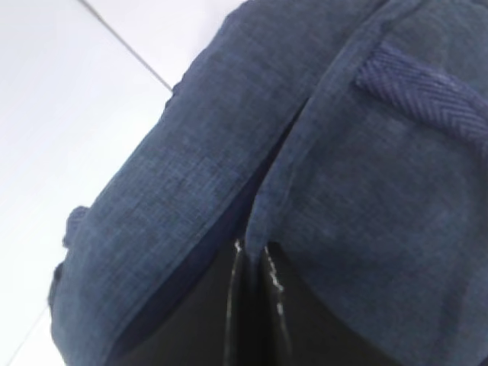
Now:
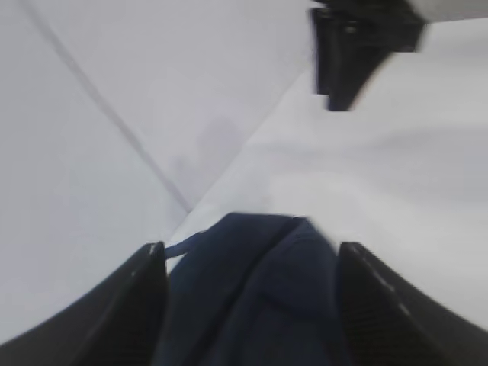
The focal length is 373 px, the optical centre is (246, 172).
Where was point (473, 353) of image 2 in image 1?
on the gripper
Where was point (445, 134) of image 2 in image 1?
out of view
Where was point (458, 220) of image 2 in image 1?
out of view
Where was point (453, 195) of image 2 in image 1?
out of view
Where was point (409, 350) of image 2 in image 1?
on the gripper
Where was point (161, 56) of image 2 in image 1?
out of view
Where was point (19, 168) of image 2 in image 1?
out of view
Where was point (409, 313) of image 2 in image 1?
on the gripper
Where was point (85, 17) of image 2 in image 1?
out of view
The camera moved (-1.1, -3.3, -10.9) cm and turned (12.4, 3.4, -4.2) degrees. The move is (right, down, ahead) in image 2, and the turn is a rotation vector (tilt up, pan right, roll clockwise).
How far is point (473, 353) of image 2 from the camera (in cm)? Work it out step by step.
In image 1: it moves with the camera, so can't triangulate
Depth by eye ≈ 6.4 cm
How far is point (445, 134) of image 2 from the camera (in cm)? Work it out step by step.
In image 1: out of view, so can't triangulate
Depth by eye ≈ 41.4 cm
